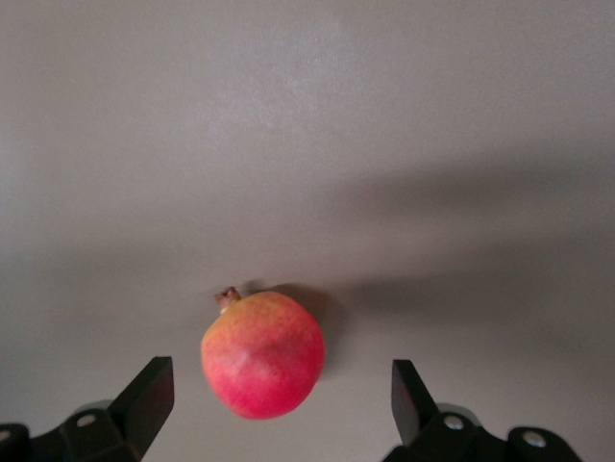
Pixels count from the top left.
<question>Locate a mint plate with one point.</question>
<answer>Not in the image.</answer>
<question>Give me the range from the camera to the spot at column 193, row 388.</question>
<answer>~12.1 inches.</answer>
